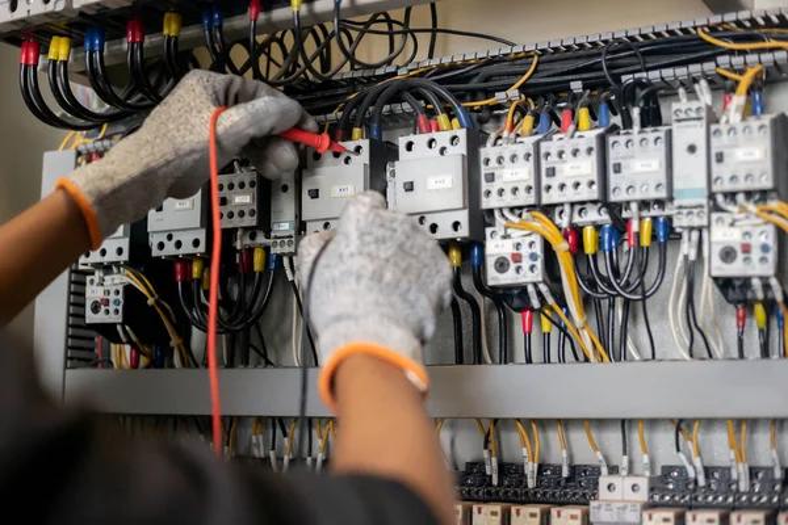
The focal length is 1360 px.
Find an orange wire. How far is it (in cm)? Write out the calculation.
Position in the image: (216, 284)
Endpoints: (216, 110), (216, 452)
Size in the image = 452 - 110 = 342 px
Actual size ≈ 21.8 cm
Depth = focal length * actual size / size in the image = 1360 * 21.8 / 342 = 86.7 cm
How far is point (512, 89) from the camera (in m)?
1.000
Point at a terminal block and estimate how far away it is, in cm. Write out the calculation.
Position in the image: (691, 163)
Endpoints: (690, 227), (691, 101)
Size in the image = sqrt((691 - 690)^2 + (227 - 101)^2) = 126 px
Actual size ≈ 8.5 cm
Depth = focal length * actual size / size in the image = 1360 * 8.5 / 126 = 91.7 cm
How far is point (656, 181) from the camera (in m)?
0.926
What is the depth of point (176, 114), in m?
0.962
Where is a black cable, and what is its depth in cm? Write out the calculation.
Position in the image: (473, 316)
Endpoints: (459, 268), (482, 362)
Size in the image = sqrt((482 - 459)^2 + (362 - 268)^2) = 97 px
Actual size ≈ 7.4 cm
Depth = focal length * actual size / size in the image = 1360 * 7.4 / 97 = 103.8 cm
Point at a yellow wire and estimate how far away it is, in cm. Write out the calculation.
Position in the image: (512, 88)
Endpoints: (464, 106), (537, 63)
Size in the image = sqrt((537 - 464)^2 + (106 - 63)^2) = 85 px
Actual size ≈ 6.3 cm
Depth = focal length * actual size / size in the image = 1360 * 6.3 / 85 = 100.8 cm
